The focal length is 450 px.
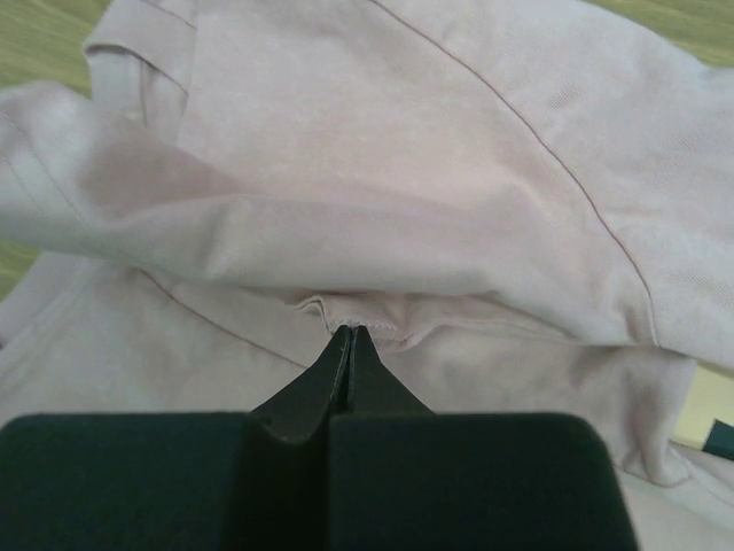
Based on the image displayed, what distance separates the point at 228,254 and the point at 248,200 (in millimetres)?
17

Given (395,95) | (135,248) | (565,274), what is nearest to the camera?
(135,248)

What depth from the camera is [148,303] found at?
0.19 m

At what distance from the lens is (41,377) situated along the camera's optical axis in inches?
7.80

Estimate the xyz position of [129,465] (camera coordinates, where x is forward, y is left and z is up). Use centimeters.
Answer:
(3.2, 1.7, -1.4)

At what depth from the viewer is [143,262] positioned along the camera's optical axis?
0.13 meters

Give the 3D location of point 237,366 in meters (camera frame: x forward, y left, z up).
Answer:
(0.185, 0.054, -0.037)

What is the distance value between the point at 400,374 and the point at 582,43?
0.457ft

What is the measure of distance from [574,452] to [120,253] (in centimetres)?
12.8

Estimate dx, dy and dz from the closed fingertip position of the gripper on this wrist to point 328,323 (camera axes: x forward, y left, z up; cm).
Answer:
(0.5, 0.8, 0.4)

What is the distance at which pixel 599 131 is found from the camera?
0.16 m

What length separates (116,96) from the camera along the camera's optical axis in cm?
19.3

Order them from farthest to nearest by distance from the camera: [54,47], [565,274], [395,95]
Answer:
[54,47], [395,95], [565,274]

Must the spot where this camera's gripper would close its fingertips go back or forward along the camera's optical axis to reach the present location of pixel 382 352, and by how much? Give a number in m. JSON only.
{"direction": "forward", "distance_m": 0.020}

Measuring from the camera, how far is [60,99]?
0.393 ft

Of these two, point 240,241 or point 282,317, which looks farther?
point 282,317

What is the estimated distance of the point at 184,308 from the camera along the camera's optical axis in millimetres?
188

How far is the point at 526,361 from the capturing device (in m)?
0.17

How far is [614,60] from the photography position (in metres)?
0.16

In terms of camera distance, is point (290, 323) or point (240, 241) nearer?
point (240, 241)

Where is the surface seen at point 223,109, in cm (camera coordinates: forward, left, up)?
(18.8, 6.2, 7.1)

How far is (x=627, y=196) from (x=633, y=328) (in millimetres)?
45

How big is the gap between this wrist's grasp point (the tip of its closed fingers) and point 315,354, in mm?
34

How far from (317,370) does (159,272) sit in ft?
0.37

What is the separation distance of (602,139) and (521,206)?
3.7 centimetres

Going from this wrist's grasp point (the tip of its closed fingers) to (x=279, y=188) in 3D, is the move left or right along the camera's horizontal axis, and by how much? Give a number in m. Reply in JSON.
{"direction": "left", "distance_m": 0.030}

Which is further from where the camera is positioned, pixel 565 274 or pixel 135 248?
pixel 565 274
